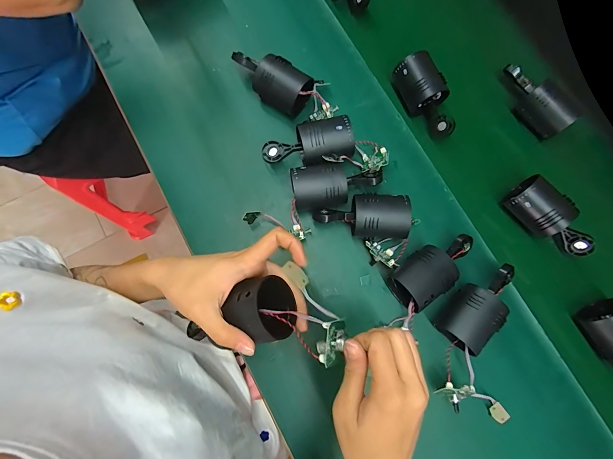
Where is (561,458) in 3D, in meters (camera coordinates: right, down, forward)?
(0.314, 0.282, 0.387)

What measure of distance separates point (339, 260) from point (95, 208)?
2.551 feet

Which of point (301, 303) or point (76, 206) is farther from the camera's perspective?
point (76, 206)

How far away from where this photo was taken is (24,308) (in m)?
0.235

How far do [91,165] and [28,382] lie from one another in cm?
56.8

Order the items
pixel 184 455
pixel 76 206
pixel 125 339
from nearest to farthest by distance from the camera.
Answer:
pixel 184 455 → pixel 125 339 → pixel 76 206

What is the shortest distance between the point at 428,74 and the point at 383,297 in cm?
30.7

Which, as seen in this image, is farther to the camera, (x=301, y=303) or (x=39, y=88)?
(x=39, y=88)

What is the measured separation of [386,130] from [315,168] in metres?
0.141

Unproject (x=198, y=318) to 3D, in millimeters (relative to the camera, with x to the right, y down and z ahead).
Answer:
(-87, 71, 253)

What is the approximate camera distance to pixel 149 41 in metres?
0.470

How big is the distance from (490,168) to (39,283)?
1.884 ft

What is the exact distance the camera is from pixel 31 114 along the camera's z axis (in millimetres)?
545

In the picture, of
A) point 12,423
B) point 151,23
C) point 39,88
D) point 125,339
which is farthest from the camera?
point 39,88

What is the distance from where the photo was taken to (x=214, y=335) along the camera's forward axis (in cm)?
24.8

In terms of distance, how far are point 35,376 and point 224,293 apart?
12.8 cm

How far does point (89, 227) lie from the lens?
121.4 centimetres

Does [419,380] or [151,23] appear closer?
[419,380]

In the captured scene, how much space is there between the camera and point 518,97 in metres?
0.454

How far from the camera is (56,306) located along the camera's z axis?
0.257 m

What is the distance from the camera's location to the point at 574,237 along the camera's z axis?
408 mm

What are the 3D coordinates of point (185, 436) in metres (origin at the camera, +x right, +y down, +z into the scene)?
(-0.091, 0.156, 0.237)

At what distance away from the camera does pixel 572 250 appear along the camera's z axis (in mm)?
414
